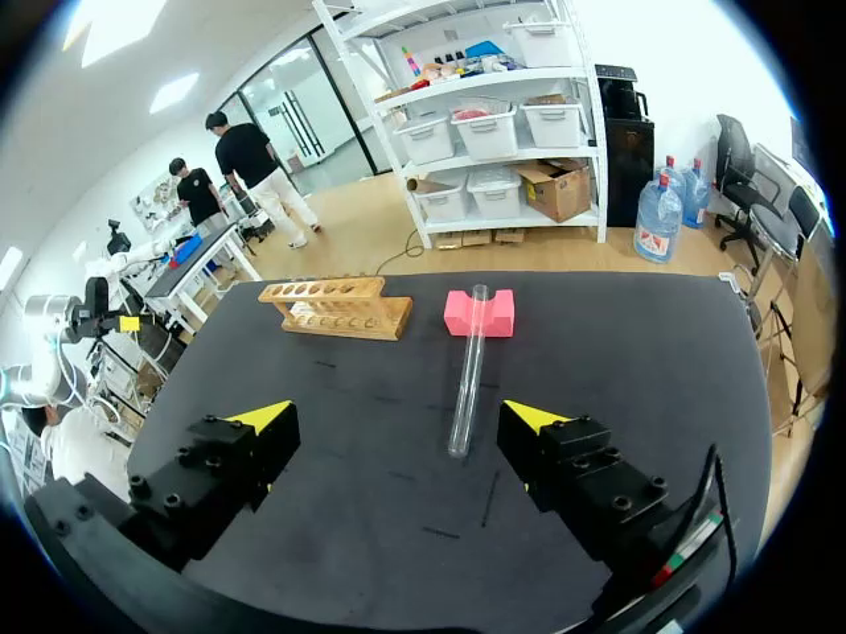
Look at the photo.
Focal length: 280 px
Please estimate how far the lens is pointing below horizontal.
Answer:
45 degrees.
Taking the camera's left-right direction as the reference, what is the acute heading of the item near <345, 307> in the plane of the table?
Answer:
15 degrees.
